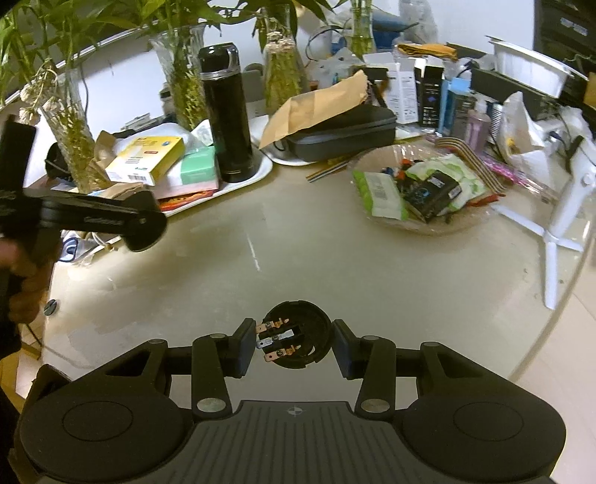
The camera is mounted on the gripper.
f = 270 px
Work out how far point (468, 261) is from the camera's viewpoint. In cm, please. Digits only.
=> 30.9
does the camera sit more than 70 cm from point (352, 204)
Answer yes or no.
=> No.
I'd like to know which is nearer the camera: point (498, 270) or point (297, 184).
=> point (498, 270)
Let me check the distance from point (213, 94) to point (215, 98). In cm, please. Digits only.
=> 0.8
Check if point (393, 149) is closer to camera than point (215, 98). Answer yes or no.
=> No.
